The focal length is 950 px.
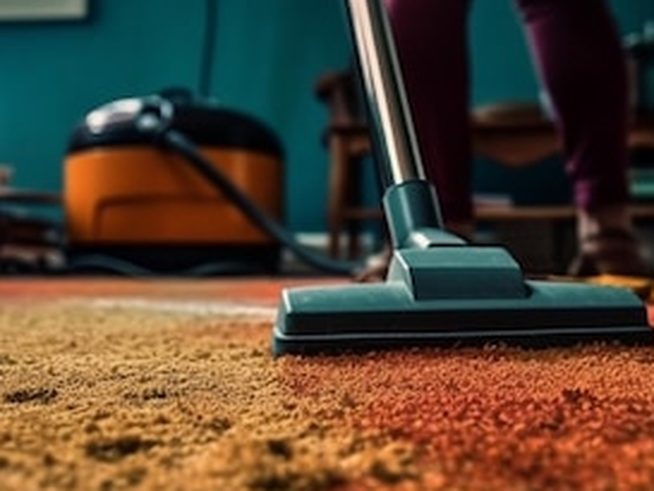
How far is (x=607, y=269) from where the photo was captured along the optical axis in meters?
1.18

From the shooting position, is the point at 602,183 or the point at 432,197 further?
the point at 602,183

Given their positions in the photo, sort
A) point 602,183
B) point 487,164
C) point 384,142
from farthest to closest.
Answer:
point 487,164 → point 602,183 → point 384,142

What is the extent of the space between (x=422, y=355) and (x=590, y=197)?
0.75 meters

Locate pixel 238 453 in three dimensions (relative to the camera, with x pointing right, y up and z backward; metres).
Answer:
(-0.02, -0.06, -0.25)

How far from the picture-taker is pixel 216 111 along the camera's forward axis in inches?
91.6

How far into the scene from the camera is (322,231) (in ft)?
9.41

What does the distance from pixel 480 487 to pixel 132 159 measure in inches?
84.6

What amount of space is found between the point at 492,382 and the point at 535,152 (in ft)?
6.51

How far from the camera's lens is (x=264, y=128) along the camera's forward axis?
7.93 ft

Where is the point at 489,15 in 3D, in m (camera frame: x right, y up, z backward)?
(0.47, 0.66, -2.76)

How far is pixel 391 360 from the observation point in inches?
18.3

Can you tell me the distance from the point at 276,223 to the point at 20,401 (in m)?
1.98

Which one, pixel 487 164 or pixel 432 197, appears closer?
pixel 432 197

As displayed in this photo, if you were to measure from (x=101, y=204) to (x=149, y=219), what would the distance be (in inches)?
5.2

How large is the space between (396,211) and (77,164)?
75.5 inches

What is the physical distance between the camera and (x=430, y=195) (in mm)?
600

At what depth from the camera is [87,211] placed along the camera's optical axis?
2.38m

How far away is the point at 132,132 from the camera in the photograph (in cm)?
229

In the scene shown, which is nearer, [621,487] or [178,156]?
[621,487]

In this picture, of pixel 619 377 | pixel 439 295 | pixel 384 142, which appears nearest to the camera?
pixel 619 377

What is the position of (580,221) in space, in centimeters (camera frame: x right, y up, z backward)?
(33, 3, -122)

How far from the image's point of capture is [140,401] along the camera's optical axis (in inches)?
13.9
